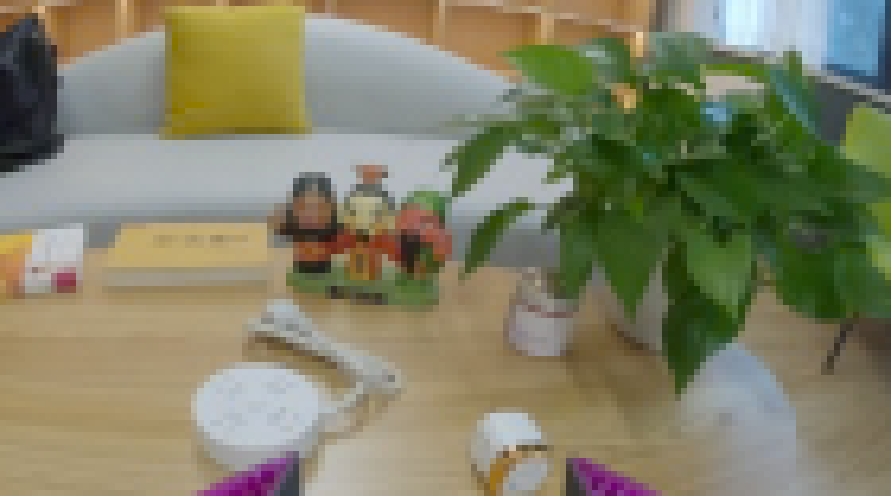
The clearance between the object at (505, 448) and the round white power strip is 11 centimetres.
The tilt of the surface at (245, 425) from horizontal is 1 degree.
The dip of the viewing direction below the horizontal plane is 24 degrees.
